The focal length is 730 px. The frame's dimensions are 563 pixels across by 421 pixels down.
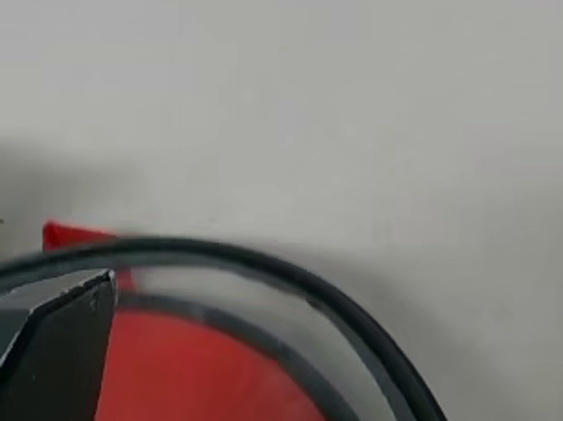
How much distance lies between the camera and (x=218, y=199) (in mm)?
193

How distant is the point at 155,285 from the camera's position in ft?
0.583

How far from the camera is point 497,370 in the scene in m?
0.144

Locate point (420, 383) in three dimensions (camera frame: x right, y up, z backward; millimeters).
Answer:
(26, -33, -139)

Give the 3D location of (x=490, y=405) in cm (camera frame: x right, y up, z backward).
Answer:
(4.0, -3.8, -14.0)

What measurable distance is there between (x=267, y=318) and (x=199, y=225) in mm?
38

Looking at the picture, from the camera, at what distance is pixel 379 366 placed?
14.5 centimetres

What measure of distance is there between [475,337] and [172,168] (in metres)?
0.096

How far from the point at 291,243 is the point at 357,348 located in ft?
0.121

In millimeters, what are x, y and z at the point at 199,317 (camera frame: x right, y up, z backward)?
(-18, -24, -160)

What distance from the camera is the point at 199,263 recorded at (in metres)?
0.174

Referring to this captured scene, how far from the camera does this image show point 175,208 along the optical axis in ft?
0.637

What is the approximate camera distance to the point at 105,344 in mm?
96

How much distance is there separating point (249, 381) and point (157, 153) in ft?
0.281

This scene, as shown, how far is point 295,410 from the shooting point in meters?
0.141

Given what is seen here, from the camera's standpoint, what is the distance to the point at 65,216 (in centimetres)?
20.0
